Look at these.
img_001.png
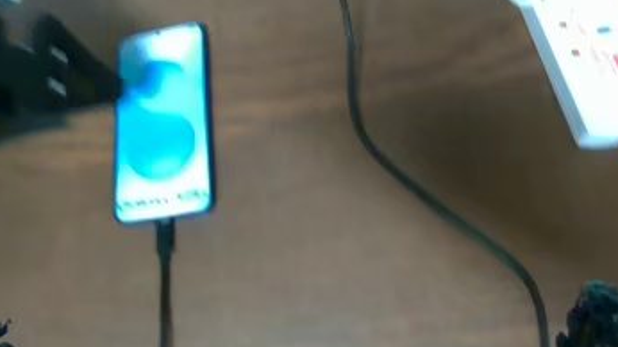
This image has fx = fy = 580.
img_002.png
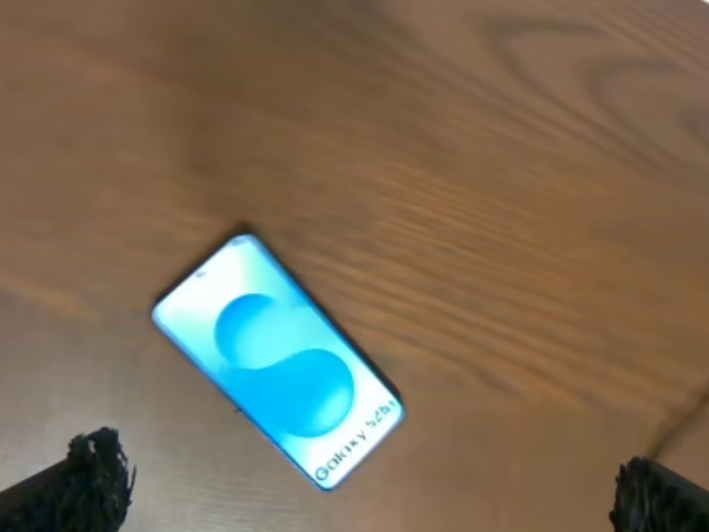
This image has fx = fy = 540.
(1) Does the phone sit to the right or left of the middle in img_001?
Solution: left
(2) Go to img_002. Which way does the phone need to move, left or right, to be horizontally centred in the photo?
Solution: right
